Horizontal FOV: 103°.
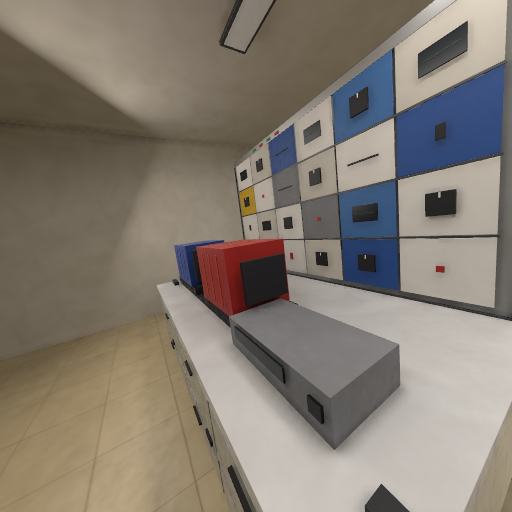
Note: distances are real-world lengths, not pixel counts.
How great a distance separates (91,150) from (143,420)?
4193mm

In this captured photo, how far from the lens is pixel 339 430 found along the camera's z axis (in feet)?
2.031

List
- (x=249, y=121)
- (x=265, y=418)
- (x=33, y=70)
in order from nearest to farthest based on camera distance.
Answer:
(x=265, y=418) → (x=33, y=70) → (x=249, y=121)

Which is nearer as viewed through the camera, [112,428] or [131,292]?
[112,428]

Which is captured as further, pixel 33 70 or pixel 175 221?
pixel 175 221

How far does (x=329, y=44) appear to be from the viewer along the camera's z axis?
2.384 m

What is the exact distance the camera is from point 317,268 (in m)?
2.304

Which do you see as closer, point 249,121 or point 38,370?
point 38,370

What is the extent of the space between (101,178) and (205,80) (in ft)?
8.180

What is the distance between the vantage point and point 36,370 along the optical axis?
275.4 centimetres

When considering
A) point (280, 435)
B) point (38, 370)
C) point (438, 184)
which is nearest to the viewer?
point (280, 435)

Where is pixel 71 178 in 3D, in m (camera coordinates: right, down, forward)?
(-3.133, -1.316, 3.437)

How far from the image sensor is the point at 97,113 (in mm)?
3089

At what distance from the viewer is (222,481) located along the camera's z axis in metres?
1.139

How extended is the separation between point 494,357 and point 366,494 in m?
0.875

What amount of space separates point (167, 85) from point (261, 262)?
298.6 cm

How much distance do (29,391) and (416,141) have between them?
4.479 m

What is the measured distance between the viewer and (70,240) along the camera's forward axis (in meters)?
3.476

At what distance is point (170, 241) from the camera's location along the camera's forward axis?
14.062 feet

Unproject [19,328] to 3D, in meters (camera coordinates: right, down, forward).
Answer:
(-3.771, 1.156, 3.227)

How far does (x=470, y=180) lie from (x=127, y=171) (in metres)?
4.682

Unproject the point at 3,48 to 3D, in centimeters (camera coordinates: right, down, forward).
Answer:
(-244.7, -201.1, 196.2)

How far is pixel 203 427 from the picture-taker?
1.405m
